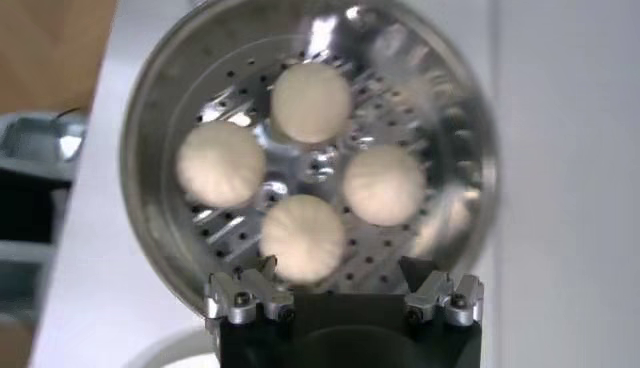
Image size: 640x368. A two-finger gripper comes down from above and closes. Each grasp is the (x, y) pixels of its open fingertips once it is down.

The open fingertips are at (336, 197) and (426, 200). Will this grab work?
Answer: Yes

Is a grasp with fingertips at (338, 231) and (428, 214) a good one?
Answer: No

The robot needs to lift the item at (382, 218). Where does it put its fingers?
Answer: [[359, 143], [403, 229]]

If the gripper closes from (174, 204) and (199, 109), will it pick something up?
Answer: No

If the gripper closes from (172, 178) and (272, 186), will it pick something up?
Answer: No

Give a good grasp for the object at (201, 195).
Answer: [[206, 211], [249, 126]]

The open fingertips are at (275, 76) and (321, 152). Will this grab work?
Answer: Yes

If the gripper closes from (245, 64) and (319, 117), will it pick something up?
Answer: No

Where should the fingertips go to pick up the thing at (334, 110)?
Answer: [[265, 98], [355, 117]]

